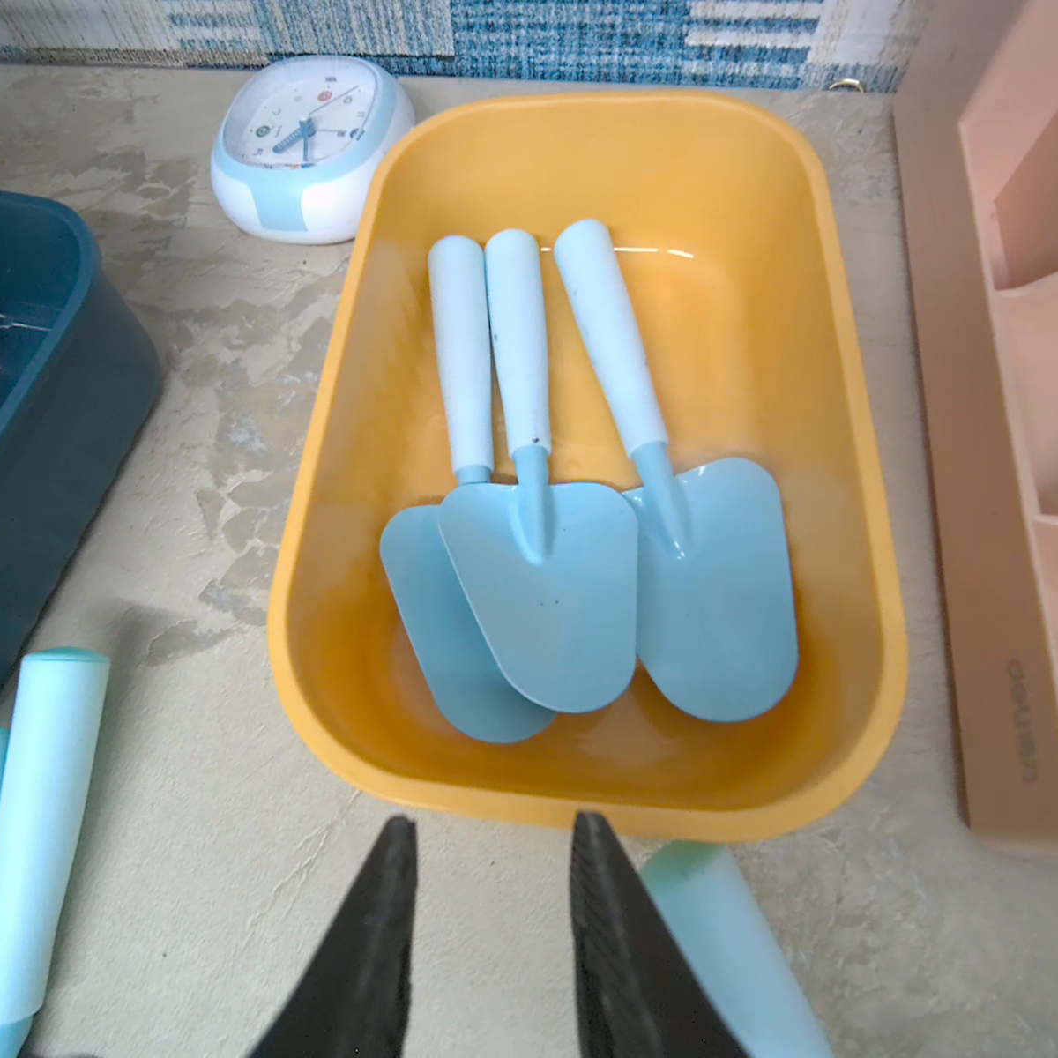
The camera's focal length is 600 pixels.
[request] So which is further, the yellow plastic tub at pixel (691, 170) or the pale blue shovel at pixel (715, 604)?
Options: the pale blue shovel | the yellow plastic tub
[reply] the yellow plastic tub
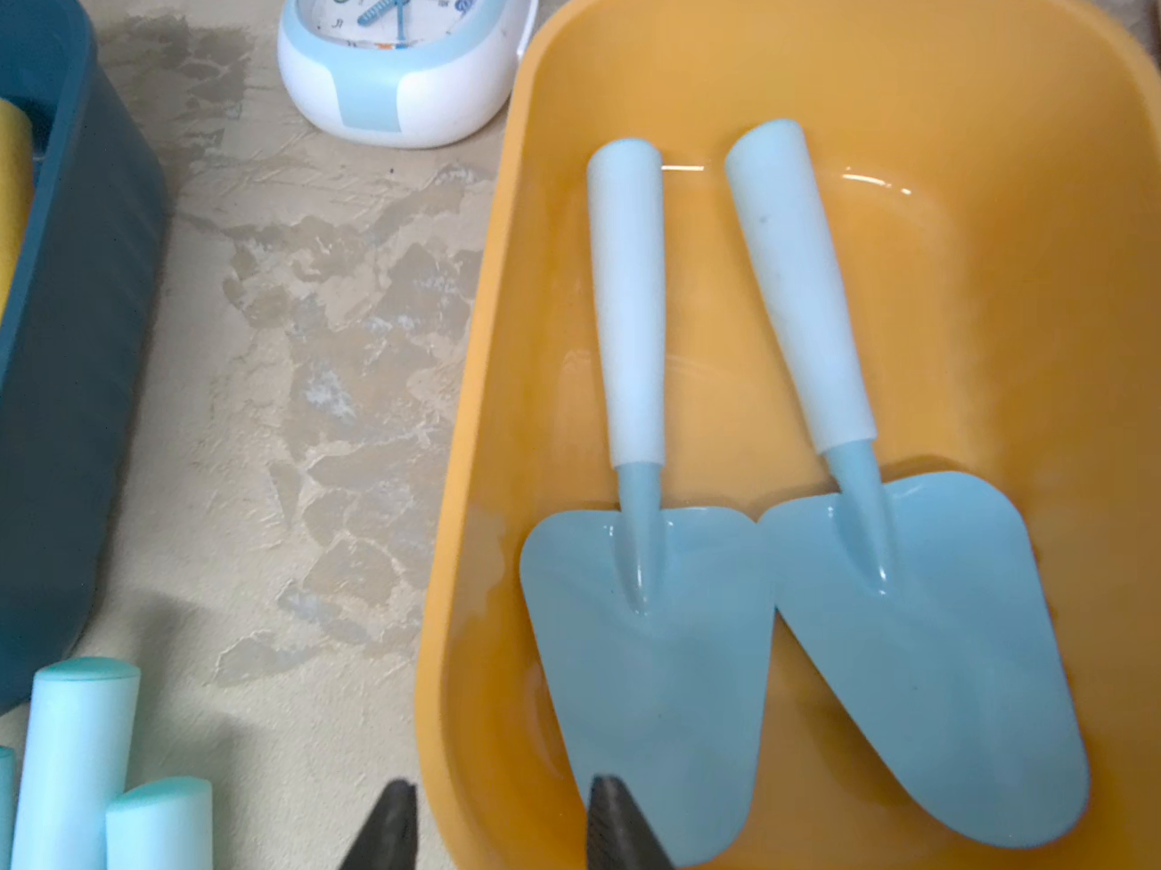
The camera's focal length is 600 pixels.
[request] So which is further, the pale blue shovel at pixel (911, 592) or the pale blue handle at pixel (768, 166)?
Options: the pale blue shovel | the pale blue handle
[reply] the pale blue handle
